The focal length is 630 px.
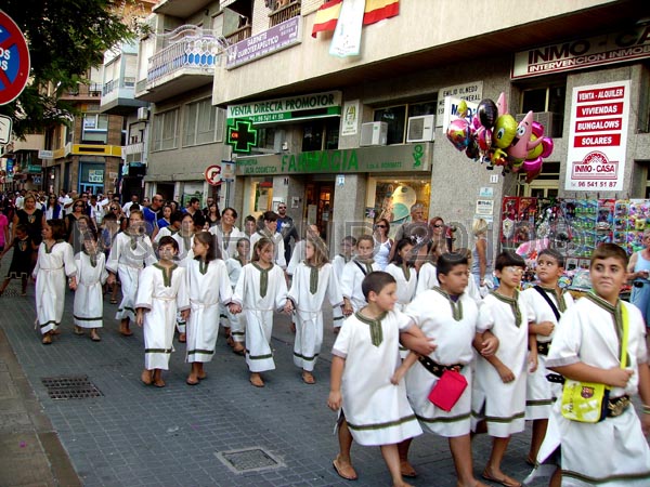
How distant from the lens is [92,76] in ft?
154

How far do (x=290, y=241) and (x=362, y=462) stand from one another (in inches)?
422

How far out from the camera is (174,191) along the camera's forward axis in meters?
28.5

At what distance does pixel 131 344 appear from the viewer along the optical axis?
28.7 feet

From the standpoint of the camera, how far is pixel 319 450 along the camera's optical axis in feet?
16.9

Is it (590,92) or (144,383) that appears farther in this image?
(590,92)

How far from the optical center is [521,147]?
9492 millimetres

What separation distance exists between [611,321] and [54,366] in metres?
6.25

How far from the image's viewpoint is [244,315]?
8.39m

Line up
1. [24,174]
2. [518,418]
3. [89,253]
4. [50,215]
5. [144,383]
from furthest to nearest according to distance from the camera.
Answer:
[24,174], [50,215], [89,253], [144,383], [518,418]

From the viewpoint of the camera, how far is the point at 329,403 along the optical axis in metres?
4.24

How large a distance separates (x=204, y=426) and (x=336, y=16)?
11802 millimetres

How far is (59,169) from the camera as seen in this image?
5206 cm

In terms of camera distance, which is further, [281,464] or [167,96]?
[167,96]

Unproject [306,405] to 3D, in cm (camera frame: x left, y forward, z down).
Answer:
(19, 643, 166)

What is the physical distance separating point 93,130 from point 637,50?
4292 cm

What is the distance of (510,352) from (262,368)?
3330 millimetres

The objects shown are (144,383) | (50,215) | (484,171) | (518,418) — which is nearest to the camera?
(518,418)

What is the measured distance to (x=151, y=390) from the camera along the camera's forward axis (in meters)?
6.65

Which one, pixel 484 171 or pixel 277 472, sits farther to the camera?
pixel 484 171

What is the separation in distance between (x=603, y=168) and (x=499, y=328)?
23.2 ft

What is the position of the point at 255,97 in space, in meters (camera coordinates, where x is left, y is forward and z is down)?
(2.25, 20.16, -4.69)

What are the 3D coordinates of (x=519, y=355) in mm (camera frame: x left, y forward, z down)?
(-1447, 4660, 835)
